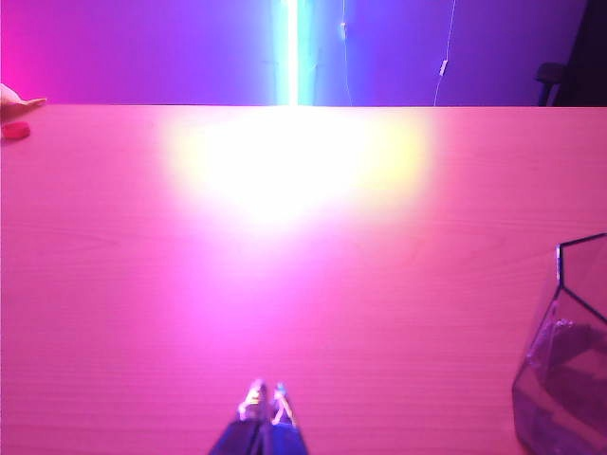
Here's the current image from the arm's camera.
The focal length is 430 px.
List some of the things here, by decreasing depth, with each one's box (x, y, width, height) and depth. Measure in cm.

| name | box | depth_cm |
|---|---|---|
| neon light tube | [286, 0, 13, 106] | 164.7 |
| black chair | [536, 63, 29, 43] | 138.1 |
| red object | [2, 121, 28, 18] | 57.7 |
| glass geometric terrarium | [512, 233, 95, 222] | 18.4 |

